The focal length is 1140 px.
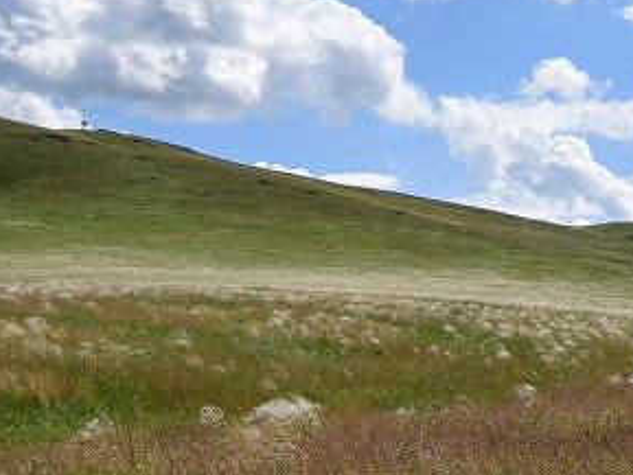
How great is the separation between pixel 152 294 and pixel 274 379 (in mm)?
13290

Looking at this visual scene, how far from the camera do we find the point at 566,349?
104ft

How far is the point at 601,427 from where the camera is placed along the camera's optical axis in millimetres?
12956

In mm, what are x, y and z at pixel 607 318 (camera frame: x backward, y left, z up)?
(-46713, -12248, -3413)

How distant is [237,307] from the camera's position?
3285 cm

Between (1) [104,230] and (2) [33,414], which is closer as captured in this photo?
(2) [33,414]

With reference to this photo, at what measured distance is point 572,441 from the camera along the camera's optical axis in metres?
11.4

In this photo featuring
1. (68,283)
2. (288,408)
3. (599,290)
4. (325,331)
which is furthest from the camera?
(599,290)

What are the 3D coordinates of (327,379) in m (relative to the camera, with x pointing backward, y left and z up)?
(-23.52, -0.28, -2.92)

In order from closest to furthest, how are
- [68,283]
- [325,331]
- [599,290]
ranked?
[325,331] → [68,283] → [599,290]

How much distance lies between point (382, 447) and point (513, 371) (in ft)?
51.9

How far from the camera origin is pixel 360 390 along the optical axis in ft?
74.9

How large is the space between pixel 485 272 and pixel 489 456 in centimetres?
6960

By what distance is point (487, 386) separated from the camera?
79.5 ft

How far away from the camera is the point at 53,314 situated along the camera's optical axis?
91.8 ft

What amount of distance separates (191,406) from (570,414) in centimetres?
794

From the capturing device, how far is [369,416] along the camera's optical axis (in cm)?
1597

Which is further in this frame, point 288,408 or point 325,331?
point 325,331

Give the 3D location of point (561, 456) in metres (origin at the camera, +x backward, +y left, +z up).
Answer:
(-9.77, -2.15, -1.94)

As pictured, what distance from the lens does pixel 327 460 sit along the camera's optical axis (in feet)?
34.4

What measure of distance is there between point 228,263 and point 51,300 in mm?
40531

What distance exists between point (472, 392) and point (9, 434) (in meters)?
9.67

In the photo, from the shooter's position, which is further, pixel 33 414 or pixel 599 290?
pixel 599 290
